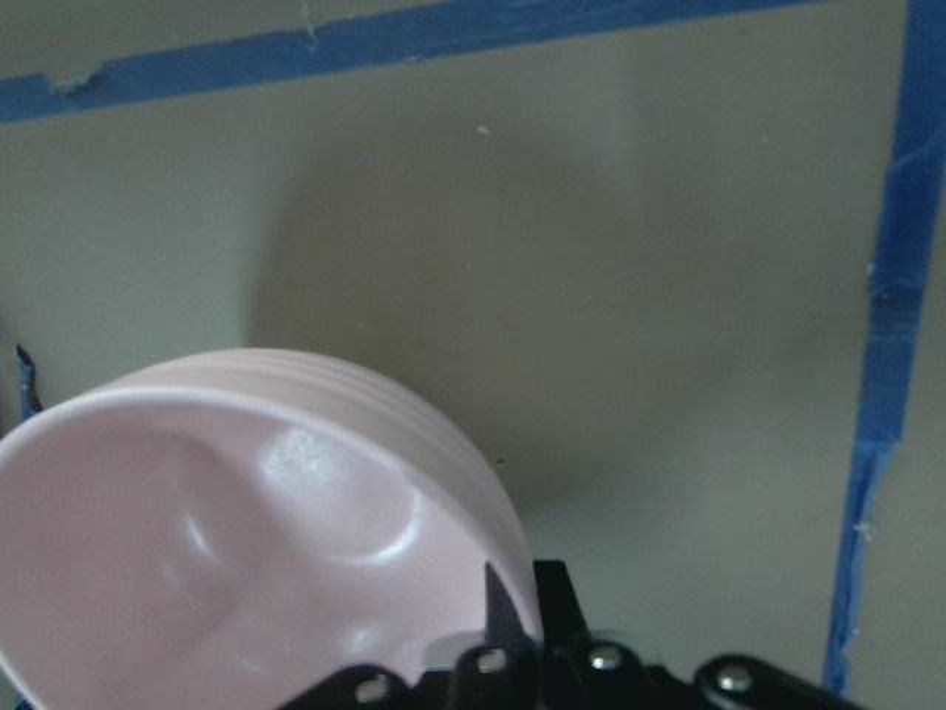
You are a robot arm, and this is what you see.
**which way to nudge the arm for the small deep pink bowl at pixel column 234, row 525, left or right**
The answer is left.

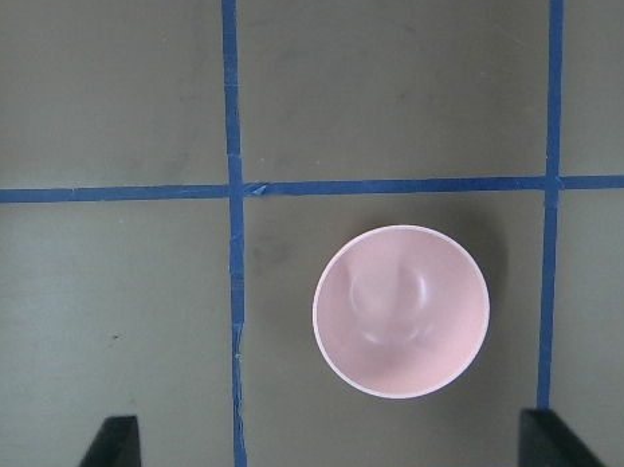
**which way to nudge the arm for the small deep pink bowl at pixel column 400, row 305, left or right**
The answer is right.

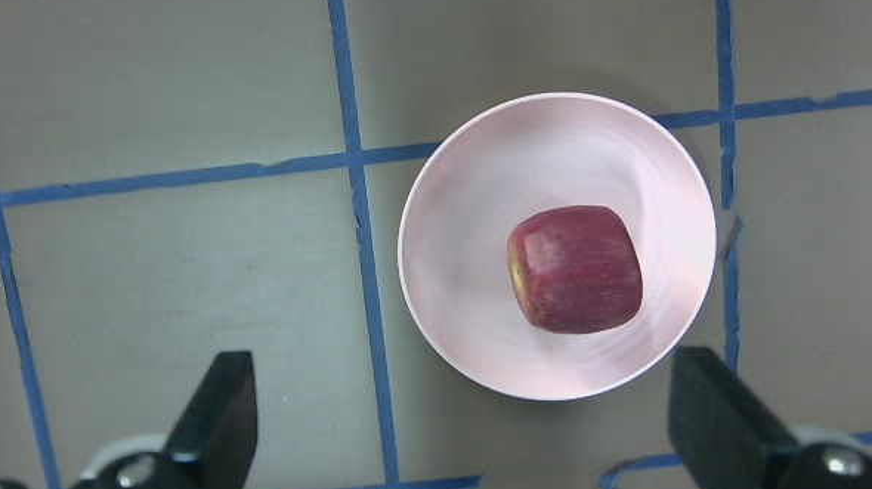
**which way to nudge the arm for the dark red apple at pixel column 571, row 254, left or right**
The answer is right.

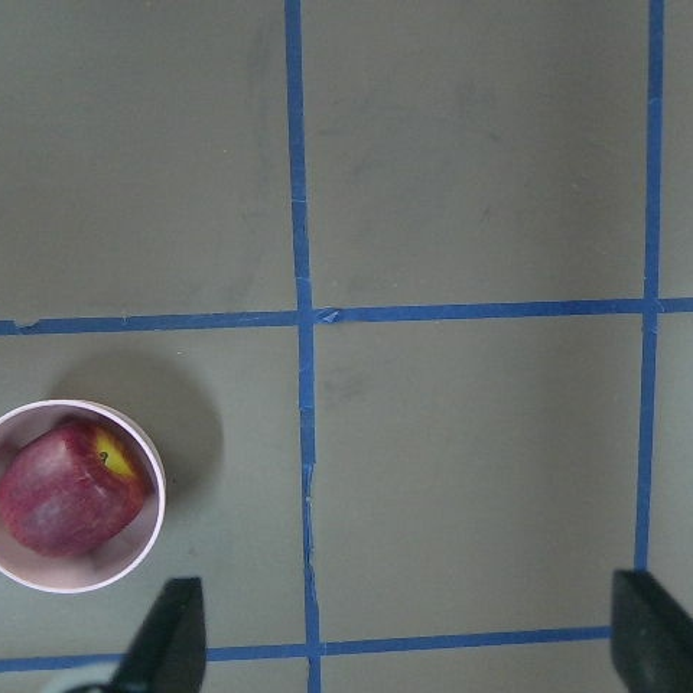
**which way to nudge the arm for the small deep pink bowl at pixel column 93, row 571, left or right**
The answer is left.

